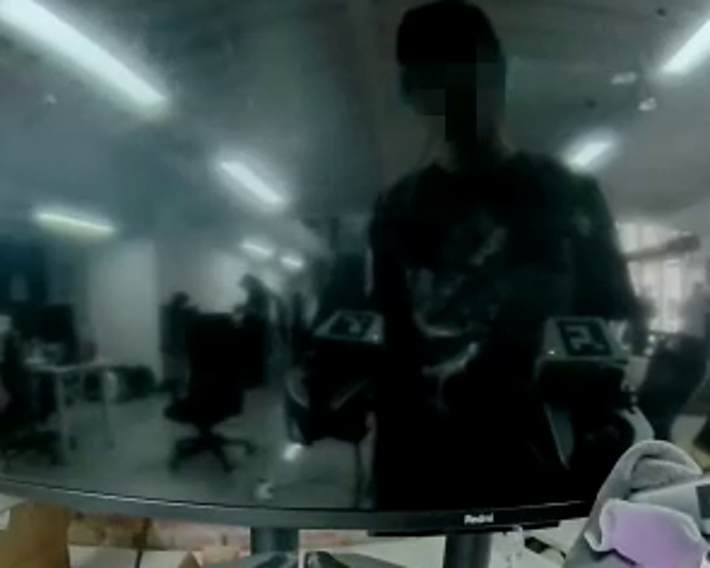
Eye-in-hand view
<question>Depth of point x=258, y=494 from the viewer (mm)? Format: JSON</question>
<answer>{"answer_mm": 215}</answer>
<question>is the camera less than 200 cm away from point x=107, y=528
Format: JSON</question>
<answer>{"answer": true}</answer>
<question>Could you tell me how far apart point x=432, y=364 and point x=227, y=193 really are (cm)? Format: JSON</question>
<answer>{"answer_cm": 18.6}</answer>
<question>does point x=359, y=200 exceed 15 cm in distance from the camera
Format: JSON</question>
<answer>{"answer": true}</answer>
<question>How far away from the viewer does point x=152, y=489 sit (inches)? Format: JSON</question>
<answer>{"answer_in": 8.1}</answer>
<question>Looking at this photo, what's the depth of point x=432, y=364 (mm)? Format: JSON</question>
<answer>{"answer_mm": 243}</answer>
